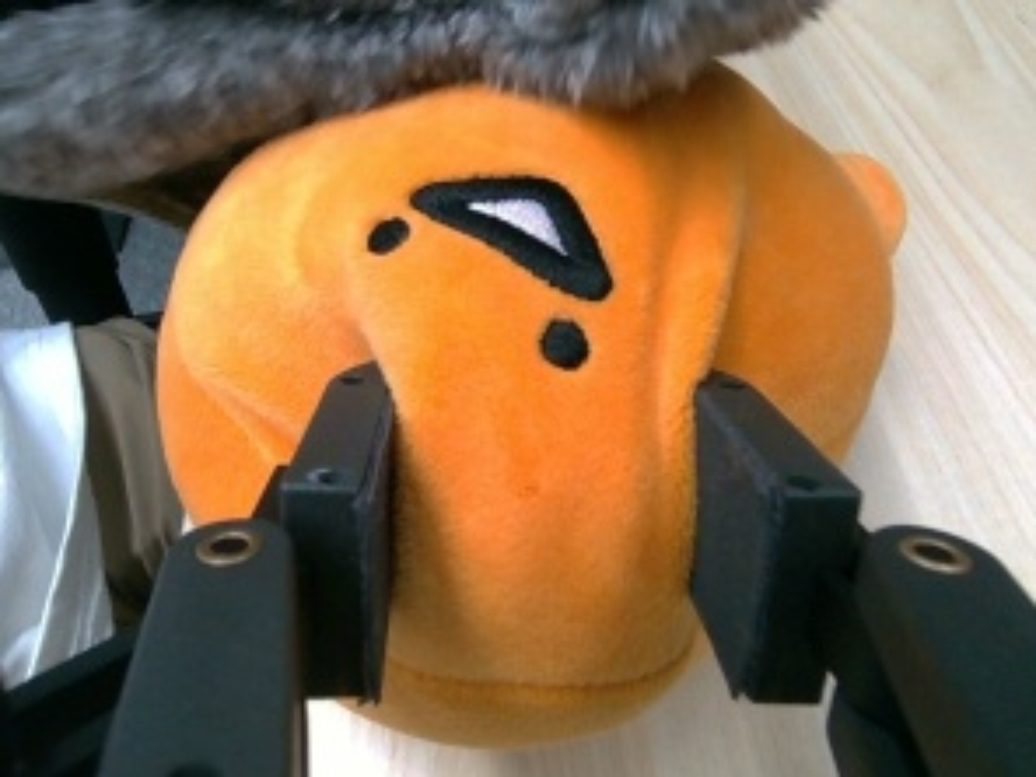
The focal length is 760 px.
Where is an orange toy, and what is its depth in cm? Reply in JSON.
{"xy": [547, 253], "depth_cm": 9.1}
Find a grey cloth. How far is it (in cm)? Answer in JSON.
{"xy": [134, 138], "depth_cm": 11.2}
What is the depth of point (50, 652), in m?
0.257
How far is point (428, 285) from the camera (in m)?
0.089
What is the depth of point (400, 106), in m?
0.106
